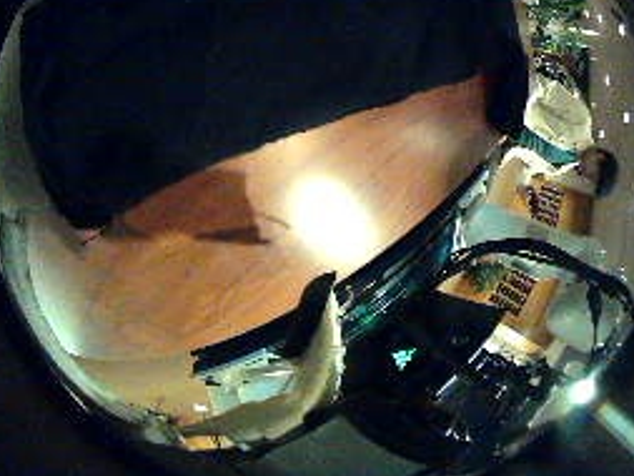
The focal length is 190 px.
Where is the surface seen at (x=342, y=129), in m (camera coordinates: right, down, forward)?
(0.010, -0.041, 0.063)

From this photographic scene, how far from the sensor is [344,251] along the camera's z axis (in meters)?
0.10

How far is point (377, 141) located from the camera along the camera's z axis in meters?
0.07

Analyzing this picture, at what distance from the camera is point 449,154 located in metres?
0.11

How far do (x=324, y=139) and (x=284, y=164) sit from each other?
0.059 ft

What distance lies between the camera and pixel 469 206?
28.4 cm

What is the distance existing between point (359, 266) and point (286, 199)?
0.220 ft

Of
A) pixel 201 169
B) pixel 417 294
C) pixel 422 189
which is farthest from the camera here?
pixel 417 294

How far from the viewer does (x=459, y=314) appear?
332 millimetres

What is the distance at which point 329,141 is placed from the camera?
65mm

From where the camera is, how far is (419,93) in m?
0.07

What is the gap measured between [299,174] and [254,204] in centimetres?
2.0

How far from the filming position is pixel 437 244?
0.29 m

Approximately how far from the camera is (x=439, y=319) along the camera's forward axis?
351 millimetres

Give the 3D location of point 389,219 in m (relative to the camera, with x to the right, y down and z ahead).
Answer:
(0.042, -0.009, 0.106)

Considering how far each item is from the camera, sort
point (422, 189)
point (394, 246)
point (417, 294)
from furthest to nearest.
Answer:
1. point (417, 294)
2. point (394, 246)
3. point (422, 189)

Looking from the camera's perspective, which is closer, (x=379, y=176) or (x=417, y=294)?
(x=379, y=176)

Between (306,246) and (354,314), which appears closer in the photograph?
(306,246)

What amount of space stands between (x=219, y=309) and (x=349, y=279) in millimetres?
181

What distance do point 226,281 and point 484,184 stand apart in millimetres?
449

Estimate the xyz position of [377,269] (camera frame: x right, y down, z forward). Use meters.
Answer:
(0.077, 0.044, 0.251)

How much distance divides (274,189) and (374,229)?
62 millimetres

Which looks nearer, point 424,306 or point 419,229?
point 419,229
